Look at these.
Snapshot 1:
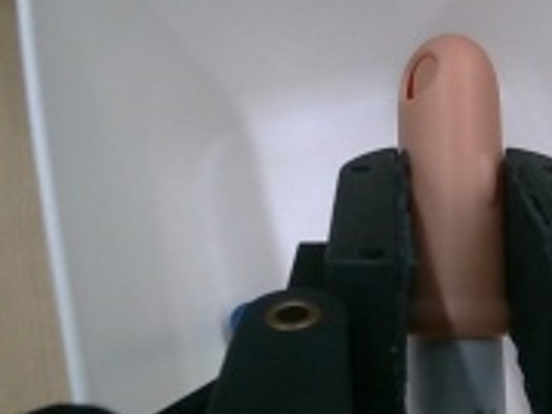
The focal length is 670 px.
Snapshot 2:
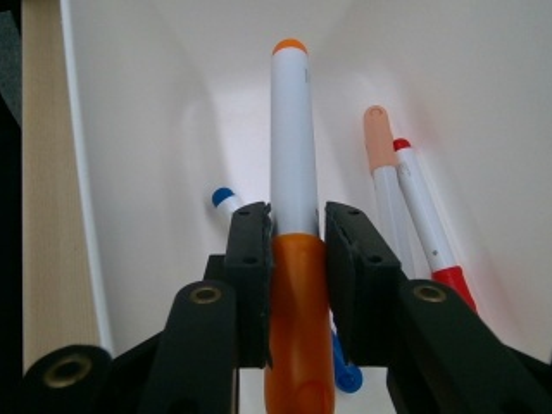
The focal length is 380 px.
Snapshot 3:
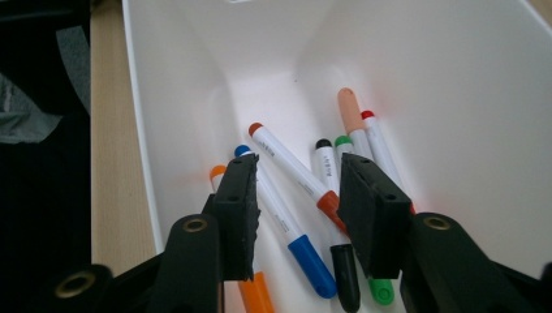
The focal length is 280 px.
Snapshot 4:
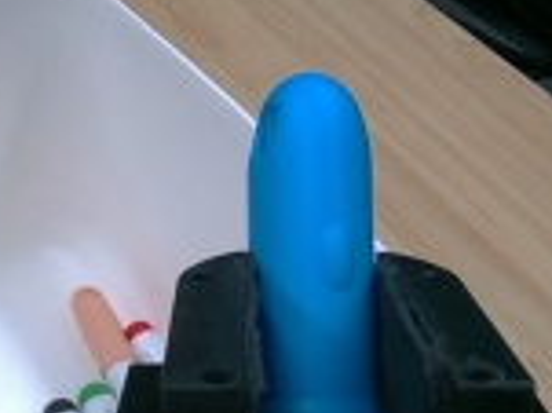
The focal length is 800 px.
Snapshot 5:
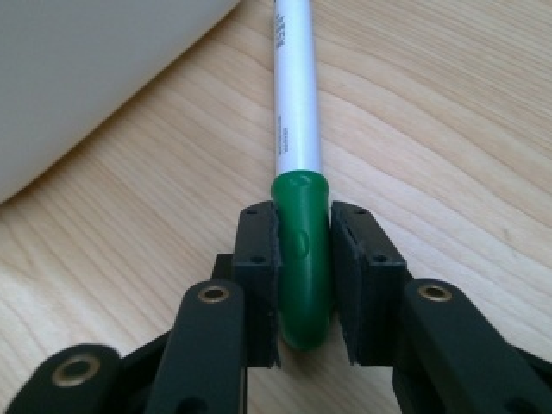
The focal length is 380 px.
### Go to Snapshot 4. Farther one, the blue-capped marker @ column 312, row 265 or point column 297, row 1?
Point column 297, row 1

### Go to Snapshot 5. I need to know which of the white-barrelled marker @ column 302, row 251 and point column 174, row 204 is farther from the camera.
Point column 174, row 204

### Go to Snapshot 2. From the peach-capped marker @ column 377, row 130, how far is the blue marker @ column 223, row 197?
10.9cm

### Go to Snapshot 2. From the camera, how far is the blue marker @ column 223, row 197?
22.2cm

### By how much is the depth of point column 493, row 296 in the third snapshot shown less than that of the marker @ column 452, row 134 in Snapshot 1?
4.6cm

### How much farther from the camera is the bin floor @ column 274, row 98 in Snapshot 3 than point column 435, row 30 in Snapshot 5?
11.8cm

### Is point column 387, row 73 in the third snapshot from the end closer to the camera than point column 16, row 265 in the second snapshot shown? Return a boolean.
True

